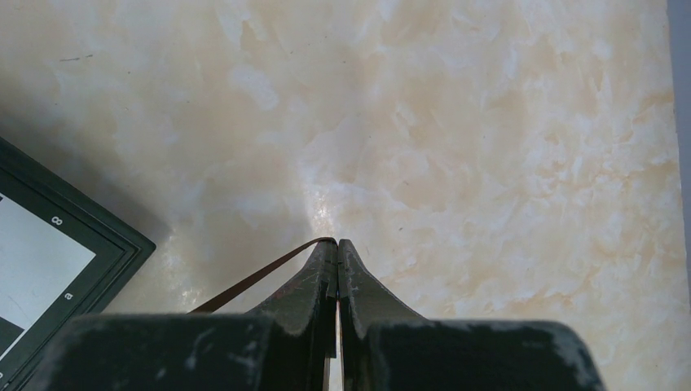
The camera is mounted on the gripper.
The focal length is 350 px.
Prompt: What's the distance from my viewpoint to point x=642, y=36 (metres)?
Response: 0.24 m

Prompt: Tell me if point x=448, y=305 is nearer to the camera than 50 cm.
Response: yes

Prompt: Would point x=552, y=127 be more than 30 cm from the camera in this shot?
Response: no

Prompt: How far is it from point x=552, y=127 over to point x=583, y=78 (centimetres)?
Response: 4 cm

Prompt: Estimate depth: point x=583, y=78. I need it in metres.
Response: 0.23 m

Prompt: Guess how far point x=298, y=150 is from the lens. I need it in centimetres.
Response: 18 cm

